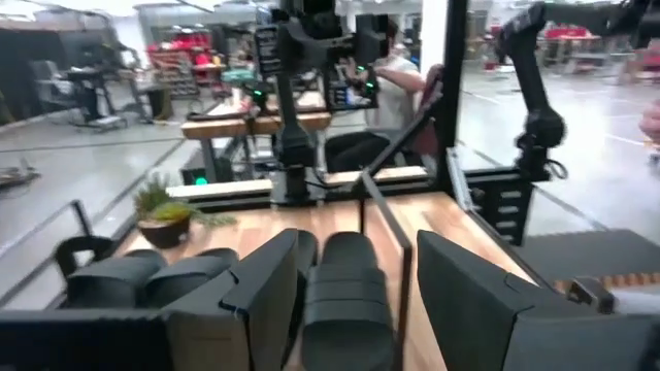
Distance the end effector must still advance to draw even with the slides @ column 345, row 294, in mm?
204 mm
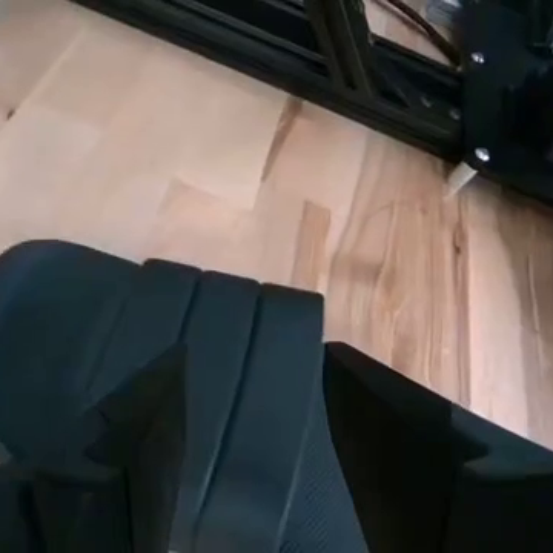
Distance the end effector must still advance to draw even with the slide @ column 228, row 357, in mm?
39 mm
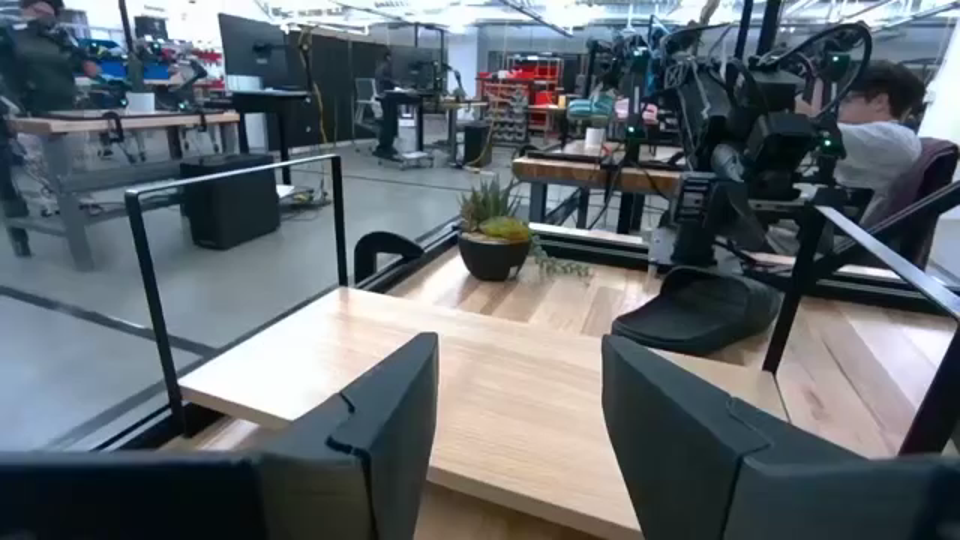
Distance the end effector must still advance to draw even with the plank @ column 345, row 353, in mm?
245 mm
